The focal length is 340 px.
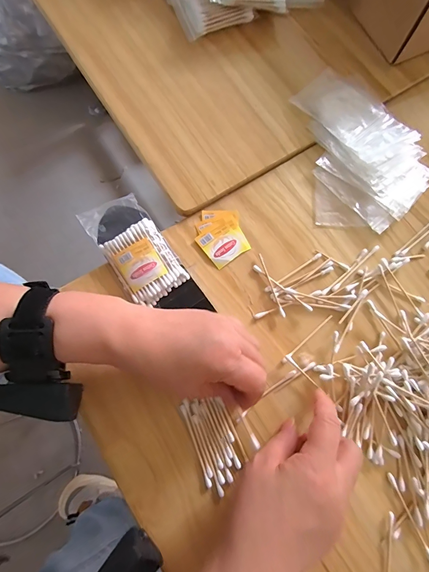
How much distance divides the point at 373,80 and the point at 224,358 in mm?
384

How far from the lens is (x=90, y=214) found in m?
0.347

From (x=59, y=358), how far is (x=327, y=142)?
34.6cm

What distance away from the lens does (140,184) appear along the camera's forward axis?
0.980m

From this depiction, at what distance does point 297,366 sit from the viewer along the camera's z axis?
0.320 metres

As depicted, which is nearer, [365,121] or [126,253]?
[126,253]

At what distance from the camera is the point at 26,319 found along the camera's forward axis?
242 mm

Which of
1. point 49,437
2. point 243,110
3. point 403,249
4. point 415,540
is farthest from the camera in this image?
point 49,437

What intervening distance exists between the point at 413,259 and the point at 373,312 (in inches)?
3.10

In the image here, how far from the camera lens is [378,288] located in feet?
1.125

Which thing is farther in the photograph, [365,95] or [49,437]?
[49,437]

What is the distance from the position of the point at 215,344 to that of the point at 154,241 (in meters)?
0.138

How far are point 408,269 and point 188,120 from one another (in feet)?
0.972

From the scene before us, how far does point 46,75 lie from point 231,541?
120.9 centimetres

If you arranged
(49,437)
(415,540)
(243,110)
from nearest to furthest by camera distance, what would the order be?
1. (415,540)
2. (243,110)
3. (49,437)

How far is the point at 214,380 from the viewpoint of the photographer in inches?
10.24

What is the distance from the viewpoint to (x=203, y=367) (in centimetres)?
24.8

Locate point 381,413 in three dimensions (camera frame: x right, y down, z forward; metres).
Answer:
(0.153, 0.116, 0.307)

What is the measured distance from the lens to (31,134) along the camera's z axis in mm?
1011

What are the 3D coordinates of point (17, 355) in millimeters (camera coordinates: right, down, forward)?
(-141, 50, 240)

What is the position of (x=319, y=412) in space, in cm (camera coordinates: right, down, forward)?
(8.5, 10.2, 27.1)

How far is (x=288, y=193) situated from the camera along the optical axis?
0.372 m
